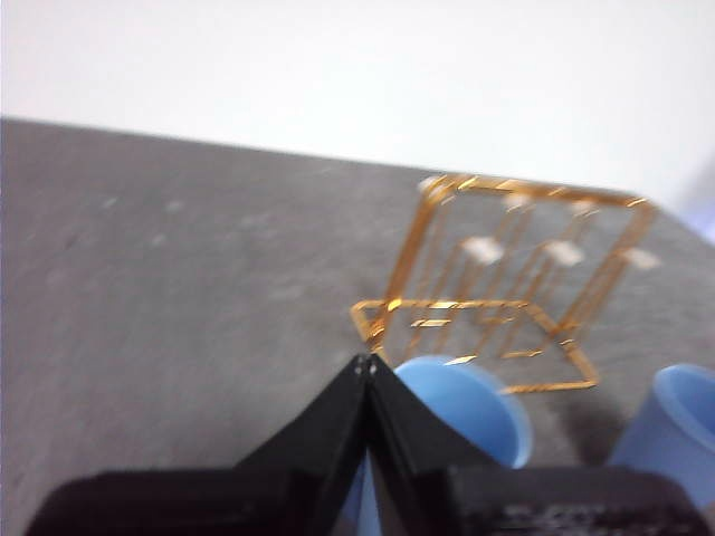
[request] Locate the rack and estimate the distance from the camera (inches). Not visible? Then just say "n/a".
[reply] (503, 285), 24.8 inches
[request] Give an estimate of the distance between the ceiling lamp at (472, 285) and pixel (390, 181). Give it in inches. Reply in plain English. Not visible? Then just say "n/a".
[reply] n/a
[request] Is pixel (47, 487) farther from the camera than pixel (648, 364), or is it the other way around? Reply in plain English.
[reply] Comparing pixel (47, 487) with pixel (648, 364), the object at greater depth is pixel (648, 364).
[request] Tell me how far into the scene pixel (101, 309) sits, measured from the camera. Give it in inches. Reply in plain English.
[reply] From the viewpoint of this photo, pixel (101, 309) is 16.3 inches away.
